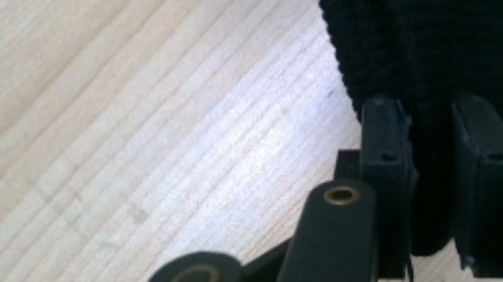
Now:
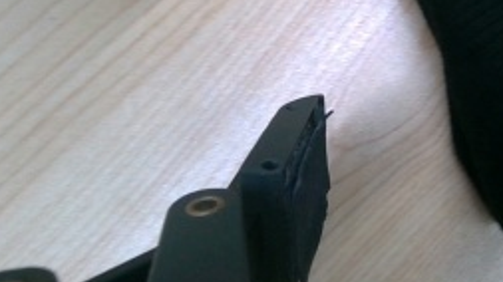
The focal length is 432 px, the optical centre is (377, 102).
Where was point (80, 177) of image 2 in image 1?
[335, 92]
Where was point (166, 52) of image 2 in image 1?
out of view
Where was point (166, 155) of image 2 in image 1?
hidden
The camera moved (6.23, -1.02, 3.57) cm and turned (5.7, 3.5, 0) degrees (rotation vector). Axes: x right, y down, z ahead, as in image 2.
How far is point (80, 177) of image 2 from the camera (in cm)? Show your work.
Same point in image 1: (335, 92)
Lens distortion: small
With the camera's turn undone = (335, 92) rotated by (-5.7, -3.5, 0) degrees = (308, 135)
Disparity in x = 308 - 80 = 228 px
Pixels from centre = 308 - 377 = -69 px
Depth = (focal length * move right - pixels from centre * move ahead) / disparity = (432 * 6.23 - (-69) * 3.57) / 228 = (2691.36 - (-246.33)) / 228 = 2937.69 / 228 = 12.9 cm
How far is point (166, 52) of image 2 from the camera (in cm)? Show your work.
Same point in image 1: out of view, so can't triangulate
Depth by eye: about 13.4 cm
